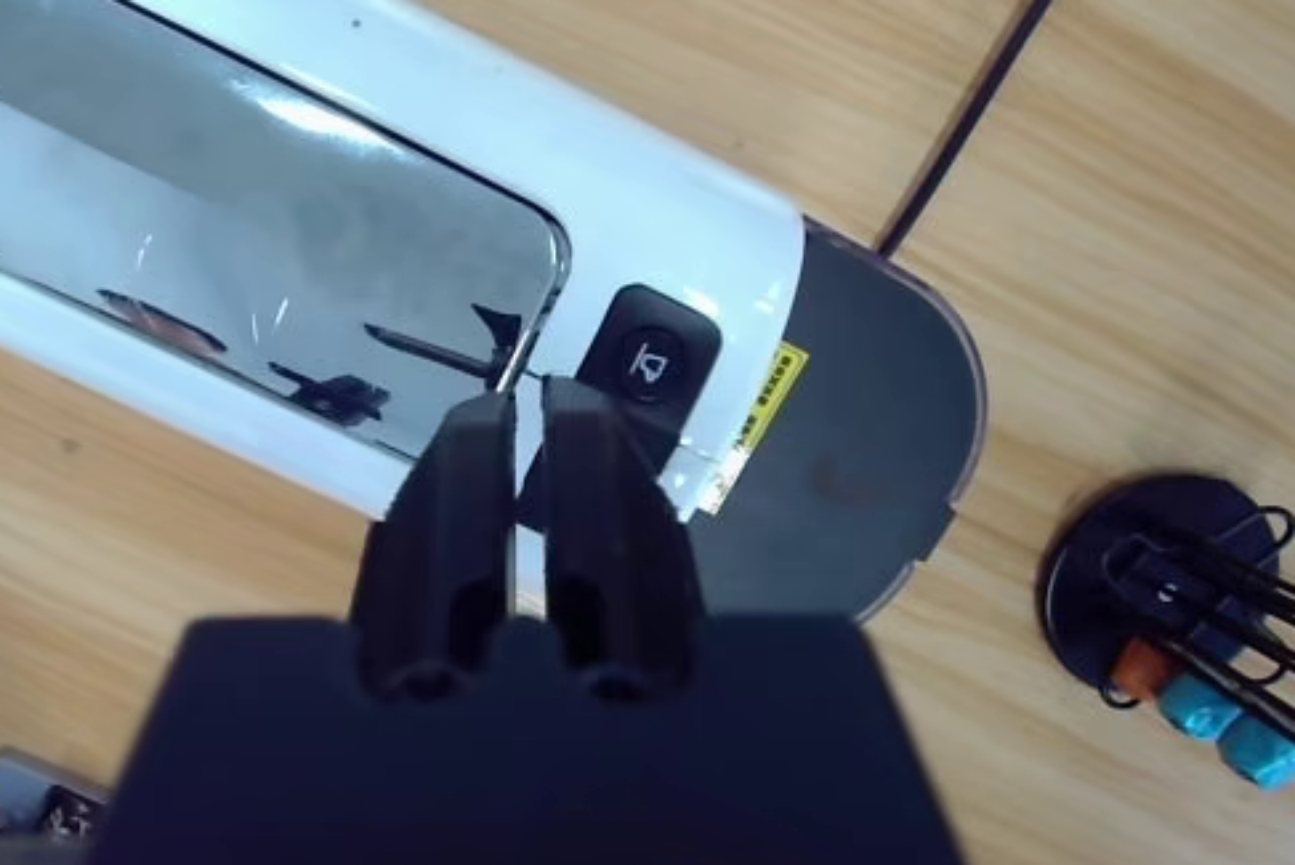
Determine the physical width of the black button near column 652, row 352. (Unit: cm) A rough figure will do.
1 cm.
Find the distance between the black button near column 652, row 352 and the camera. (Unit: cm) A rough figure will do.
13 cm.
